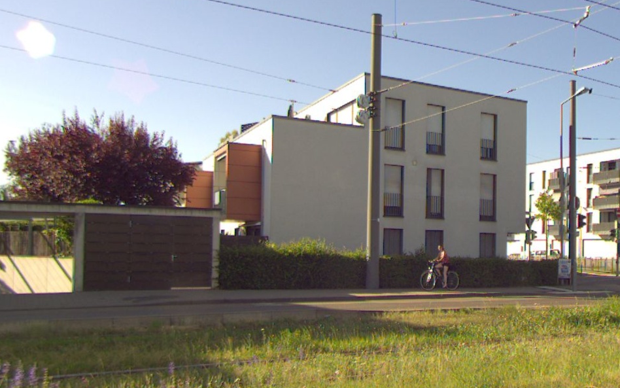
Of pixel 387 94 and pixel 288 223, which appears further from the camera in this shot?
pixel 387 94

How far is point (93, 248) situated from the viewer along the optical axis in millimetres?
20982

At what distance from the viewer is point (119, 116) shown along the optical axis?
29717 millimetres

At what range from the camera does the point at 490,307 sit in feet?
46.2

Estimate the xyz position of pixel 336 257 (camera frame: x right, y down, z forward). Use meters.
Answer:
(1.01, 2.23, 23.67)

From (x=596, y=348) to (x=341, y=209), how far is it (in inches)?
824

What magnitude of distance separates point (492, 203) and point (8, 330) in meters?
24.7

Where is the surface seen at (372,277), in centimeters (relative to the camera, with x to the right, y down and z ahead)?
(233, 296, 2380)

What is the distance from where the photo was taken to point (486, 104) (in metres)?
31.6

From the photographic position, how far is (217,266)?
22.1m

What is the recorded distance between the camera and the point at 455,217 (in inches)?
1200

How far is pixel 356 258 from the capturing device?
24006mm

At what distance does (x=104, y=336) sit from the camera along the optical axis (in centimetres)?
1035

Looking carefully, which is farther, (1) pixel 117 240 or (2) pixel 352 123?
(2) pixel 352 123

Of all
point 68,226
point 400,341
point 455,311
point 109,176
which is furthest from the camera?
point 109,176

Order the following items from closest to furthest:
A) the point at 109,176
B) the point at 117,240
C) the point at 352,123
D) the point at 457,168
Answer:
the point at 117,240
the point at 109,176
the point at 352,123
the point at 457,168

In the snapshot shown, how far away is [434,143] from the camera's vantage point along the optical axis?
3041cm

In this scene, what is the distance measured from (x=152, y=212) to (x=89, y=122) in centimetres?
968

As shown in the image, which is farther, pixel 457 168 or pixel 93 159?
pixel 457 168

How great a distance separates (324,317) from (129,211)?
10402 millimetres

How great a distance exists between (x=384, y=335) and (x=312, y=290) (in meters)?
10.5

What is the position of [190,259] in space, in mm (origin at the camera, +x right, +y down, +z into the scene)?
(-3858, 2092, 21943)

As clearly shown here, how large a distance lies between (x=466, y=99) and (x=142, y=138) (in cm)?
1504
